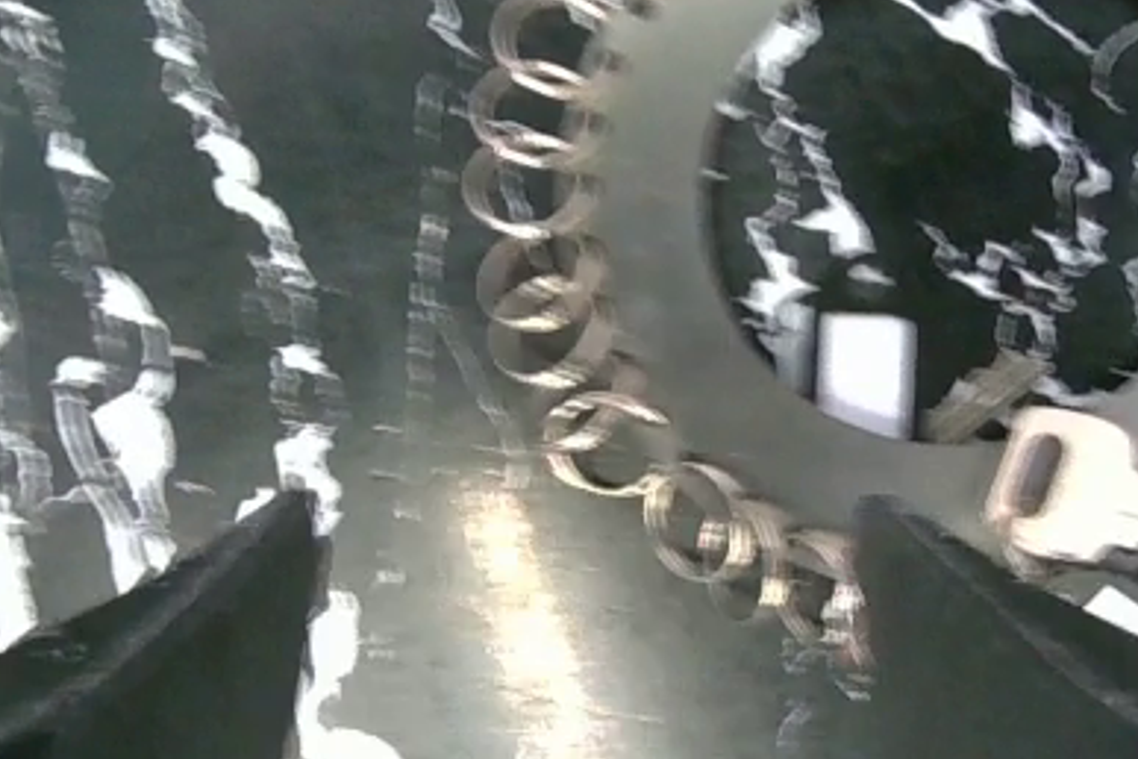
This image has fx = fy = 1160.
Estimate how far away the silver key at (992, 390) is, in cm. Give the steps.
Actual size ≈ 2.4 cm
Endpoints: (927, 439), (1038, 356)
Apparent size = √((1038 − 927)² + (439 − 356)²) = 139 px
Distance from the camera = focal length × actual size ÷ apparent size = 1160 × 2.4 ÷ 139 = 20.0 cm
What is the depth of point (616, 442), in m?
0.222
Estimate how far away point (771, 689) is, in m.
0.217
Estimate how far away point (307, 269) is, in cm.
23.8
